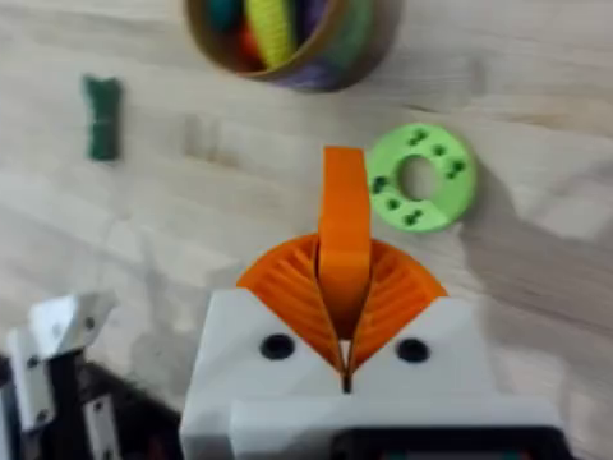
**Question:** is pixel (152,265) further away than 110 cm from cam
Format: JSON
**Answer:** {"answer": false}

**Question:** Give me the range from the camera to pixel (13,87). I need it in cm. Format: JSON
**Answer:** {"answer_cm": 66.1}

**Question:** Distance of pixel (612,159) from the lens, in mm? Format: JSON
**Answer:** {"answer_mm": 315}

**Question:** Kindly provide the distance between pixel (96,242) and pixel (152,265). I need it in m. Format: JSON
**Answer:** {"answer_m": 0.098}

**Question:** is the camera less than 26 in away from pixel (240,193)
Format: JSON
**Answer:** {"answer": true}

